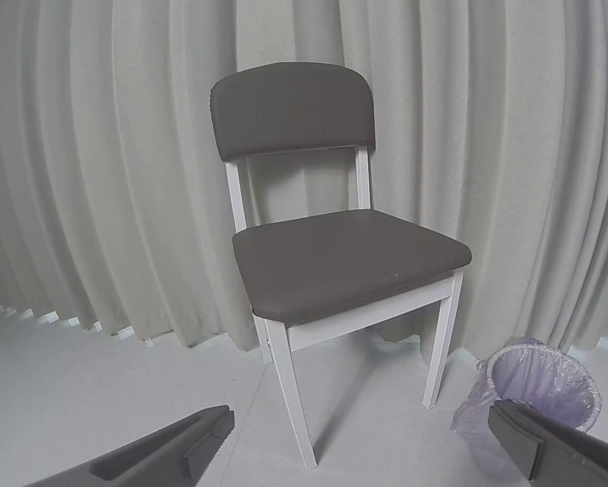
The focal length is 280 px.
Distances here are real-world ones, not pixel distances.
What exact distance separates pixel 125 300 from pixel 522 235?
119.9 centimetres

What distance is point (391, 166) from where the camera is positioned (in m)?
0.640

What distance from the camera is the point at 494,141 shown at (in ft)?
1.707

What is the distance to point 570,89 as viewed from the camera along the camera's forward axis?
1.264 ft

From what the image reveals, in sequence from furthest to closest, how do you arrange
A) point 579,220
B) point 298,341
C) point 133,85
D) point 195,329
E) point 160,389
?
point 195,329 → point 160,389 → point 133,85 → point 579,220 → point 298,341

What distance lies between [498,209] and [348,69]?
0.501m

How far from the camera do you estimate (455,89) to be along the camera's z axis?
471 mm

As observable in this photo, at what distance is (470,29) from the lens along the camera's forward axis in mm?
407

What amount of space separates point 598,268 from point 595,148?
31.1cm

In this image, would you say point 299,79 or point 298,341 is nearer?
point 298,341

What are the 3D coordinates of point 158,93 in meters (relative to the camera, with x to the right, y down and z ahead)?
(-0.381, -0.385, 0.650)

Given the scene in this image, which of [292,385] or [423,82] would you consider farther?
[423,82]

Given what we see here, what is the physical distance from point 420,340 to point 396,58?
80.9 centimetres

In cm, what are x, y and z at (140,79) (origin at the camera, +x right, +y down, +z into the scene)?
(-42.4, -41.7, 62.3)

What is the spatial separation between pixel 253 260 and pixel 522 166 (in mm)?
608

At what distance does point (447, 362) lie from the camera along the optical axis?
0.722 metres

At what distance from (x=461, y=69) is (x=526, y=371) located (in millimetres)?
640

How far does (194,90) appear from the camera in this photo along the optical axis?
1.984ft

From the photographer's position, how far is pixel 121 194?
73.1cm

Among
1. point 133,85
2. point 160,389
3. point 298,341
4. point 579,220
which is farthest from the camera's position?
point 160,389

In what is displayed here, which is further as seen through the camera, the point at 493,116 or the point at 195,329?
the point at 195,329

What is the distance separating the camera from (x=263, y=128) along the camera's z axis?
0.596 meters

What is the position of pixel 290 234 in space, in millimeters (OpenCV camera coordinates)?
(-27, -19, 575)
